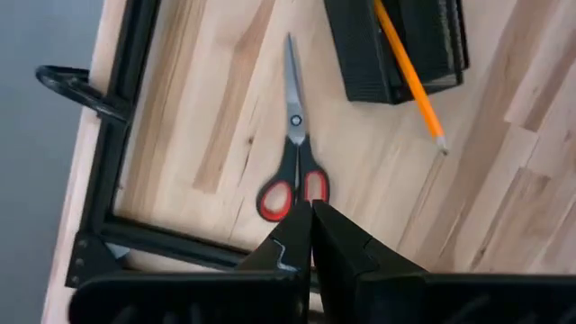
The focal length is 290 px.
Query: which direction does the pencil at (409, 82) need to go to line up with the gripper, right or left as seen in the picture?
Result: left
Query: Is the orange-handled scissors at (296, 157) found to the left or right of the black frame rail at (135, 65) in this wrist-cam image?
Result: right
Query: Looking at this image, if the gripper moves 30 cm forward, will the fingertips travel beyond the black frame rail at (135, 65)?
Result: yes
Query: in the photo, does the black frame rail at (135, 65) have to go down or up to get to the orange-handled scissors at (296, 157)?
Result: down
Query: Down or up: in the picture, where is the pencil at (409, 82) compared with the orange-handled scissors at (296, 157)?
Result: up
